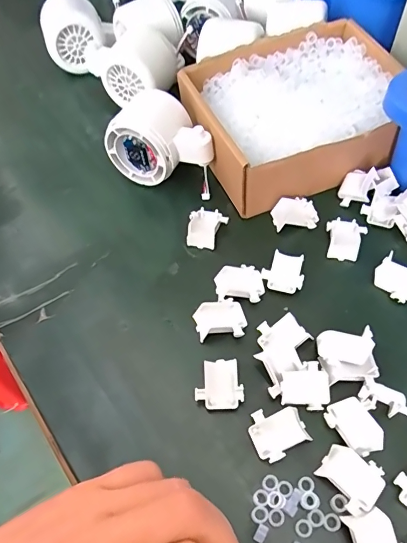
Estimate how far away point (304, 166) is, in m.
0.33
